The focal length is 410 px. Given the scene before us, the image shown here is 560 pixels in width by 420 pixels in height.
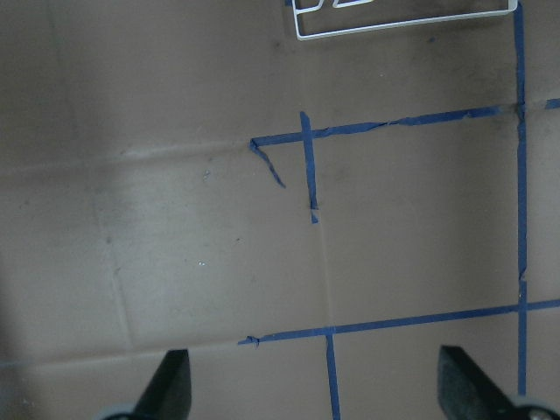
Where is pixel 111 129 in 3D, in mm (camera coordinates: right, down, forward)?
(-189, -89, 451)

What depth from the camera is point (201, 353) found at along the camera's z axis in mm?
509

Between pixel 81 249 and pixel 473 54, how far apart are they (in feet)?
1.619

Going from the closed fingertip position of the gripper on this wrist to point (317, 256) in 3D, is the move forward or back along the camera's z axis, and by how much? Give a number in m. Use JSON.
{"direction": "forward", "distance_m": 0.323}

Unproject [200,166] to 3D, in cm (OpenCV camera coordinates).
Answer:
(-9.2, -4.9, 46.0)

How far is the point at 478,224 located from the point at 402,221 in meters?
0.088

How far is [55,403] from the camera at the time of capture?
1.718 ft

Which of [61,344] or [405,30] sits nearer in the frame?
[405,30]

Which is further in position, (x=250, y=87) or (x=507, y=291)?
(x=507, y=291)

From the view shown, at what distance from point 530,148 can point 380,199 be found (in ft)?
0.581

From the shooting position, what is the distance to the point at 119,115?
17.65 inches

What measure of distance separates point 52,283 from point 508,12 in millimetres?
599

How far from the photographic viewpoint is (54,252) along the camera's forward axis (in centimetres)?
48.1

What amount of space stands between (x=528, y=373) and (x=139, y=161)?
0.547m

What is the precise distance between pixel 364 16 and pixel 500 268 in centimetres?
33.0

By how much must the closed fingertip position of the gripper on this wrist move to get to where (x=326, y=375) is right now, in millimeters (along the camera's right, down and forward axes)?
(45, 153, 356)

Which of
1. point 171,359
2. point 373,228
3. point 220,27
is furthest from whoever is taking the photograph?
point 373,228

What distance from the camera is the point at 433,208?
1.547ft

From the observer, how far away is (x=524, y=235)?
0.478m

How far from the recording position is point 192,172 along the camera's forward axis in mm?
462

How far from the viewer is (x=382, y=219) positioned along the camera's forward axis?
0.474 m

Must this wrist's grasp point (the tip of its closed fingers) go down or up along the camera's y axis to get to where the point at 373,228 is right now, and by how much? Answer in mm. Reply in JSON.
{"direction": "up", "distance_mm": 36}

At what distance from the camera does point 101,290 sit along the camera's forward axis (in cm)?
49.1

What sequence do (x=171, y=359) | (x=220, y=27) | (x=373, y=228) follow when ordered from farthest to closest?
1. (x=373, y=228)
2. (x=220, y=27)
3. (x=171, y=359)

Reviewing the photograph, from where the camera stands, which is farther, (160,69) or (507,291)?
(507,291)

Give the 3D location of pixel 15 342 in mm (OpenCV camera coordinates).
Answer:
(-333, 166, 505)

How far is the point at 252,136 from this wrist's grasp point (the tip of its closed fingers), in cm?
32.8
